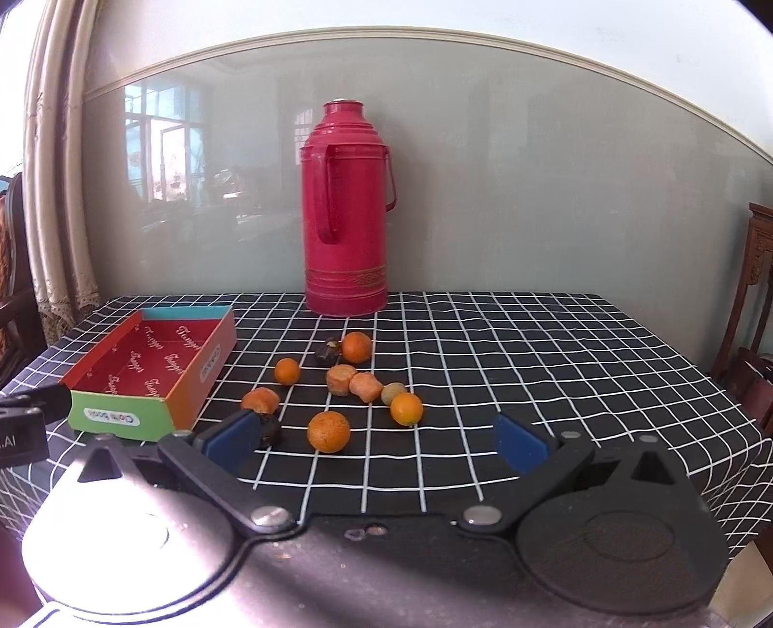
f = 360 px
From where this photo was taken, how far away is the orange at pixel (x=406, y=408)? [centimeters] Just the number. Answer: 33.7
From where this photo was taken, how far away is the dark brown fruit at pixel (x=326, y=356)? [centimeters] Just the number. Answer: 44.4
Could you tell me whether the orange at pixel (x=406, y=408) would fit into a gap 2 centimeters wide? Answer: No.
